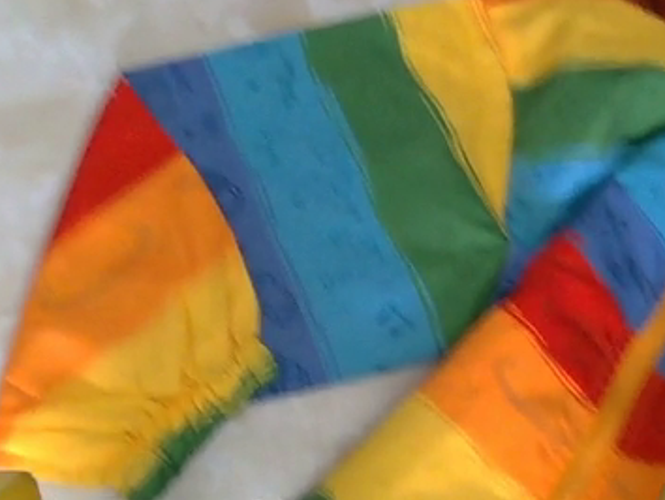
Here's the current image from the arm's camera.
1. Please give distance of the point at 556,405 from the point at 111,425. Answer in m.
0.197 m
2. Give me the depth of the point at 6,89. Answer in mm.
369 mm
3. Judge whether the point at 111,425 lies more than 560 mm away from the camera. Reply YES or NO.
NO
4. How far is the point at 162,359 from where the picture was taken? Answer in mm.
325 mm
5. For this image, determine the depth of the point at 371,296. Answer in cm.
36.0 cm
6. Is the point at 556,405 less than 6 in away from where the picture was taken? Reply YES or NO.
NO
